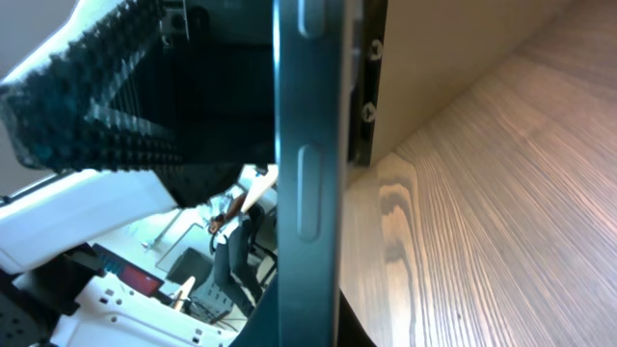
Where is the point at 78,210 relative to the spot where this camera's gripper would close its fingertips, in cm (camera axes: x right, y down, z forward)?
(-18.3, -0.4, 15.5)

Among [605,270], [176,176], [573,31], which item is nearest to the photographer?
[176,176]

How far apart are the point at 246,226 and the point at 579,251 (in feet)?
7.598

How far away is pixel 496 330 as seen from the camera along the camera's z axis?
0.327m

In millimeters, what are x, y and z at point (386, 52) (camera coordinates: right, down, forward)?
(164, -245, 636)

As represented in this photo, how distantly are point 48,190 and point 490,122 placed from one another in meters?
0.608

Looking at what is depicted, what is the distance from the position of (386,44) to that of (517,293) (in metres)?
0.491

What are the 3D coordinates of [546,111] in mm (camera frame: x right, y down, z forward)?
(354, -90, 455)

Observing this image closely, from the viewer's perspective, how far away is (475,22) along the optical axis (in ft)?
1.951

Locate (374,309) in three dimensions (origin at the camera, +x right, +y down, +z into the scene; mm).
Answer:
(108, 215, 488)

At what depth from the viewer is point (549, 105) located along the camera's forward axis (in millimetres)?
457

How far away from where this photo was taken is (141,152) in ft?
0.319

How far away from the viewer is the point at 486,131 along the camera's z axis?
53.3 cm

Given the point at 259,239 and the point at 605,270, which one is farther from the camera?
the point at 259,239

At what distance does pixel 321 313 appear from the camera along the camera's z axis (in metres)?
0.059

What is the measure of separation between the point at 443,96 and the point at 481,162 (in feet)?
0.785

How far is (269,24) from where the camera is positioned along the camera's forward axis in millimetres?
119

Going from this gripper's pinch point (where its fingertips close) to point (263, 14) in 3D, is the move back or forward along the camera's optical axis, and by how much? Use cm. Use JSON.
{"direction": "forward", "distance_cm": 2.3}

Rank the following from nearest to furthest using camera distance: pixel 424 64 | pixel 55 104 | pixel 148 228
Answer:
1. pixel 55 104
2. pixel 424 64
3. pixel 148 228

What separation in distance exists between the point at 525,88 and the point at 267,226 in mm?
2263

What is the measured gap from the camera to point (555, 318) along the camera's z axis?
0.292 m

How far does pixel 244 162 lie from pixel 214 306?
126.13 inches

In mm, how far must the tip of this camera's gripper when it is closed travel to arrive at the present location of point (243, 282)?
2442

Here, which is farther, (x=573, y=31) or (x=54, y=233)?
(x=573, y=31)

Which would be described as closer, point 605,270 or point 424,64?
point 605,270

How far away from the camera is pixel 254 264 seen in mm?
2632

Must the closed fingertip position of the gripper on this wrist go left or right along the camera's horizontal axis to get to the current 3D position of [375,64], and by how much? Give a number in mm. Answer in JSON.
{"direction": "right", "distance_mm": 28}
